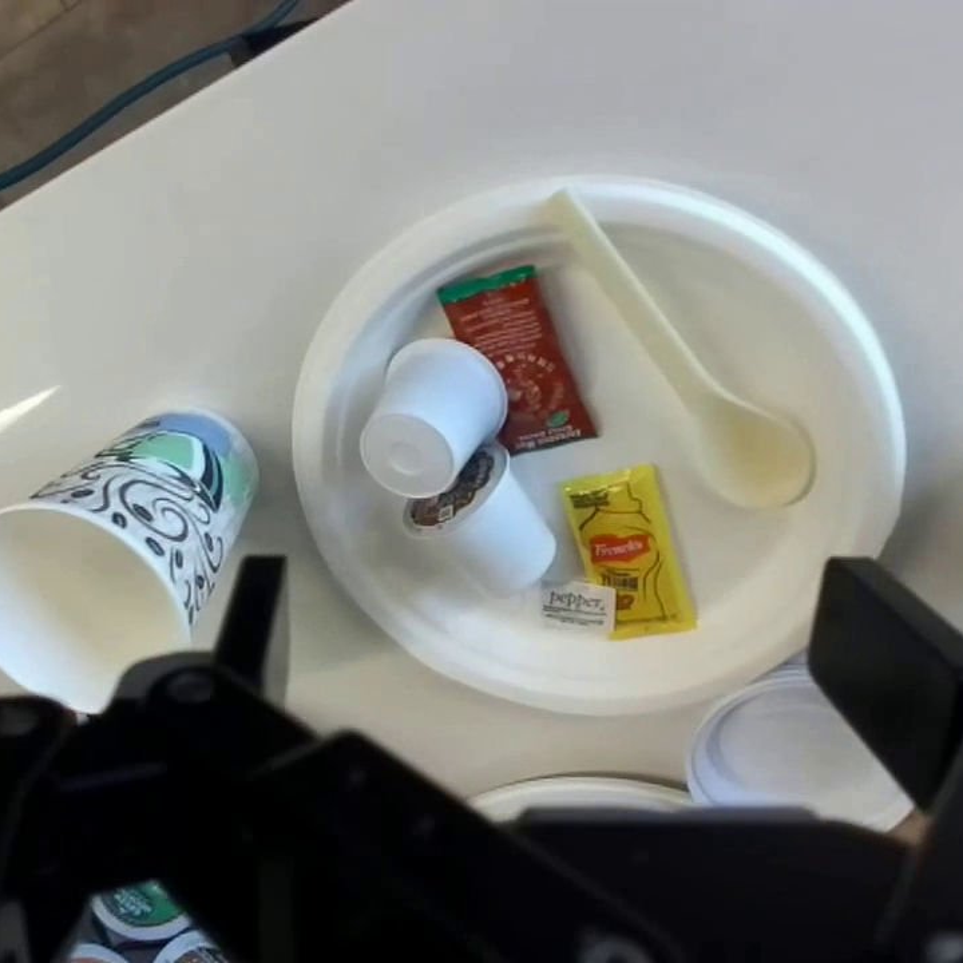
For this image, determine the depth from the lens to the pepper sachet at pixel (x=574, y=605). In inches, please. 16.5 inches
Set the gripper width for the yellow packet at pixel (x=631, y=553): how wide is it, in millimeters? 37 millimeters
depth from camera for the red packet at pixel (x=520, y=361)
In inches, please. 14.6 inches
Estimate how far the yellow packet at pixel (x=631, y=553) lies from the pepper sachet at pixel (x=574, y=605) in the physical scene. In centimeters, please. 3.6 centimeters
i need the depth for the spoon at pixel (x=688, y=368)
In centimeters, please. 35.5 centimeters
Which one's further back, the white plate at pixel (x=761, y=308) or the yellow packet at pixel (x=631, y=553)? the yellow packet
